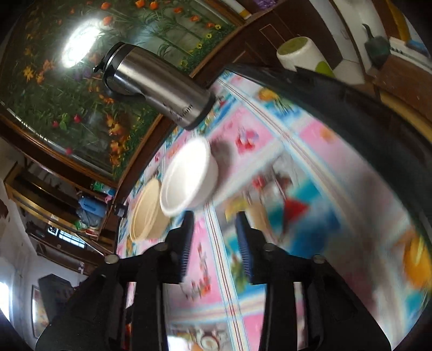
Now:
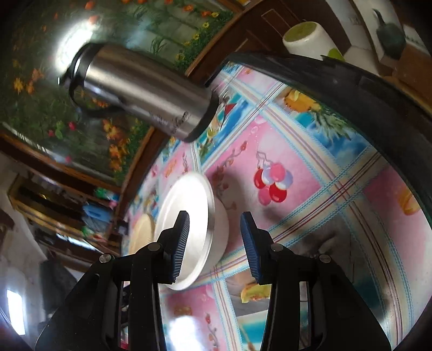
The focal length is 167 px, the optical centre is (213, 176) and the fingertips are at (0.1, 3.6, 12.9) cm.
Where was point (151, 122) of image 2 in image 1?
[163, 111]
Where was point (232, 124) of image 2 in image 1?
[224, 114]
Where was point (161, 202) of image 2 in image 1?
[163, 178]
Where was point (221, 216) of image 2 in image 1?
[213, 165]
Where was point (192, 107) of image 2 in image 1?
[195, 102]
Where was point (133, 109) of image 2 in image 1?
[151, 99]
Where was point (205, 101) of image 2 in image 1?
[205, 99]
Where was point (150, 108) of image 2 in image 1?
[164, 100]
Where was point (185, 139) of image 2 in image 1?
[187, 127]
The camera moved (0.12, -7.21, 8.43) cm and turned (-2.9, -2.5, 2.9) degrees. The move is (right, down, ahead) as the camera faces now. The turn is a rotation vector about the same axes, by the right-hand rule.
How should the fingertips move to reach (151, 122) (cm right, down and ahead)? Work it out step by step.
Same point in image 1: (163, 111)
Lens distortion: too large to triangulate
Depth ≈ 29.7 cm
Right of the camera ≈ -12.1 cm
Down from the camera ≈ -10.6 cm
From the fingertips = (right, down, depth) - fingertips = (-12.1, -10.6, 29.7) - (0.1, 3.6, 12.9) = (-12.2, -14.2, 16.8) cm
Between the fingers? no
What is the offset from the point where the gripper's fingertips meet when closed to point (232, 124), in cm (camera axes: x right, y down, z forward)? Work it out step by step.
Same point in image 1: (224, 114)
Lens distortion: too large to triangulate
Depth ≈ 24.1 cm
Right of the camera ≈ 2.8 cm
Down from the camera ≈ -7.8 cm
From the fingertips = (right, down, depth) - fingertips = (2.8, -7.8, 24.1) - (0.1, 3.6, 12.9) = (2.7, -11.4, 11.2) cm
Between the fingers? no
